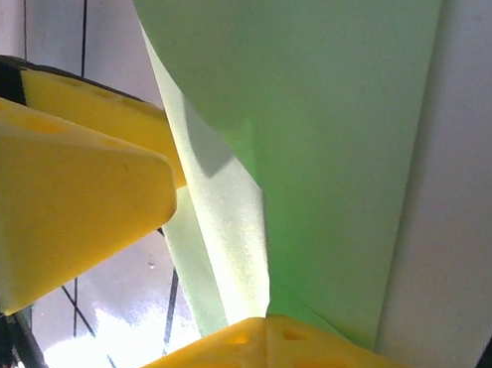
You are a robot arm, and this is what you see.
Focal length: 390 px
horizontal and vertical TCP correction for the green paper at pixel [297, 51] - right: 8 mm and up: 61 mm
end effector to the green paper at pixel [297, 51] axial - 32 mm
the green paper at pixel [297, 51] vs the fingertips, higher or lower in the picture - higher
